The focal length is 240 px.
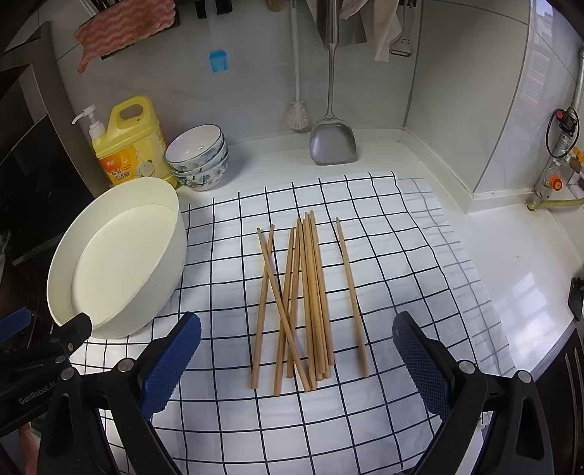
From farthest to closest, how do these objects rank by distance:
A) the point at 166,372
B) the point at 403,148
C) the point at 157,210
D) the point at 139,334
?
the point at 403,148
the point at 157,210
the point at 139,334
the point at 166,372

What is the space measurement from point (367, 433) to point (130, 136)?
0.556 m

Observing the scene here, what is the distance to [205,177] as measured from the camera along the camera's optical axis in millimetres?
403

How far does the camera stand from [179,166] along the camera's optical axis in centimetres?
37.1

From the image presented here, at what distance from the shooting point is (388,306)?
0.282 m

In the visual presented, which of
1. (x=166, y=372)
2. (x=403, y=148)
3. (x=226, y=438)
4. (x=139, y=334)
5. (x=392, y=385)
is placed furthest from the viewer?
(x=403, y=148)

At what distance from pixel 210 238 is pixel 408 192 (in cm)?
35.8

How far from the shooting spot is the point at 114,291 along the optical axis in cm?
28.7

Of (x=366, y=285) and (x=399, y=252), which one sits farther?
(x=399, y=252)

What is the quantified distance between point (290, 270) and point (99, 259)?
1.142 feet

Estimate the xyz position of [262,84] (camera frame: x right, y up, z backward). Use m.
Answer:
(-0.058, 0.303, -0.400)

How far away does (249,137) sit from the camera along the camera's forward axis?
485mm

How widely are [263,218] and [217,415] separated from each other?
29.7cm

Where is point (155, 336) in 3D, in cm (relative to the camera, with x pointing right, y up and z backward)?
(-18.8, -13.1, -26.6)

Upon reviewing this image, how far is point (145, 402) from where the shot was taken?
0.175 ft

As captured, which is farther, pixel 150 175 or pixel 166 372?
pixel 150 175

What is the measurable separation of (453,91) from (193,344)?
54.9 centimetres

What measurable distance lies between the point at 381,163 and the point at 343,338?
1.268 ft

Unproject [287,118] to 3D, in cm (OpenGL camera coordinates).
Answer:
(-1.1, 25.3, -46.1)

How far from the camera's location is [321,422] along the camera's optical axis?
19.8cm

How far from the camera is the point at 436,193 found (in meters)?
0.420

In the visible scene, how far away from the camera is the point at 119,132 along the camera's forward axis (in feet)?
1.024

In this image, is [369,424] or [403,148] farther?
[403,148]
